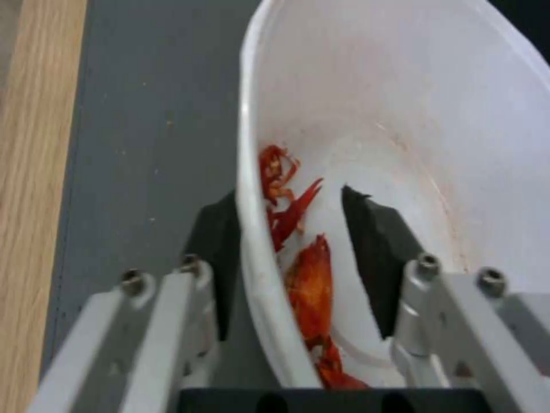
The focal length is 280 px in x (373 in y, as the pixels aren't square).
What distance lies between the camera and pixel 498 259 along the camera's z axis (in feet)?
0.63

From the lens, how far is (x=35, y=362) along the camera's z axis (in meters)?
0.13

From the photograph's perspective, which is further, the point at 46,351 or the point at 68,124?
the point at 68,124

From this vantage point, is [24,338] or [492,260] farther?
[492,260]

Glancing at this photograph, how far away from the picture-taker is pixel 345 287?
0.17m

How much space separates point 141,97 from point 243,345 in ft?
0.45

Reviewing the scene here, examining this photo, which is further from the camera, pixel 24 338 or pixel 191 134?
pixel 191 134

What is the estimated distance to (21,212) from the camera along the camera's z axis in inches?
5.61

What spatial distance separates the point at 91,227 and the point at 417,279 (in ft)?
0.52

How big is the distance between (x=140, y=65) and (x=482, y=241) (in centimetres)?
25.5

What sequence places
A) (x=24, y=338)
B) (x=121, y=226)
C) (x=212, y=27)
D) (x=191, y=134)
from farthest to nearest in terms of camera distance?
(x=212, y=27)
(x=191, y=134)
(x=121, y=226)
(x=24, y=338)

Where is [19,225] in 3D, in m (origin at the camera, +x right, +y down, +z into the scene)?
(-0.130, 0.007, 0.141)

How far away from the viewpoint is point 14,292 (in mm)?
131

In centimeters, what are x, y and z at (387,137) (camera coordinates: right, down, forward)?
(8.1, -3.7, 20.0)

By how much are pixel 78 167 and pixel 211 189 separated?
0.247 ft

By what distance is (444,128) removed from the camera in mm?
198

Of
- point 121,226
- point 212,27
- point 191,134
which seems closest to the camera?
point 121,226

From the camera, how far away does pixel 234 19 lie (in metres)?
0.23

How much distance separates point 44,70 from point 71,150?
0.148 feet

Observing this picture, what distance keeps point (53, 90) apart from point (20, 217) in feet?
0.20

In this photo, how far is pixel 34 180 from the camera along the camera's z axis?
0.15m

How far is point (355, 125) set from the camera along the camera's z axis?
19.6 cm

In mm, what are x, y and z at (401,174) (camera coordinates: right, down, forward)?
(90, -17, 198)
